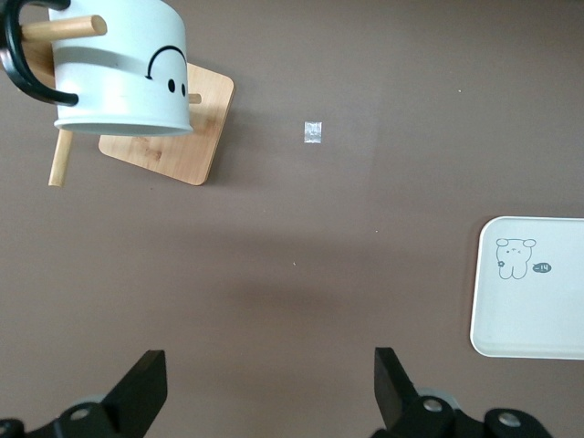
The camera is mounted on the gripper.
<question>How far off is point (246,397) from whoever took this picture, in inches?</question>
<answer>22.1 in</answer>
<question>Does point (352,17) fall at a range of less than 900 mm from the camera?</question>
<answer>Yes</answer>
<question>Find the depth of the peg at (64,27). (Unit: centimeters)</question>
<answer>18.3 cm</answer>
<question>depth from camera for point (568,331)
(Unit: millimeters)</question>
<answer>541 mm</answer>
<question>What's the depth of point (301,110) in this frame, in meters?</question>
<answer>0.504 m</answer>
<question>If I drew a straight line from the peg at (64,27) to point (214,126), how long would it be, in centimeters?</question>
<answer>31.7 cm</answer>
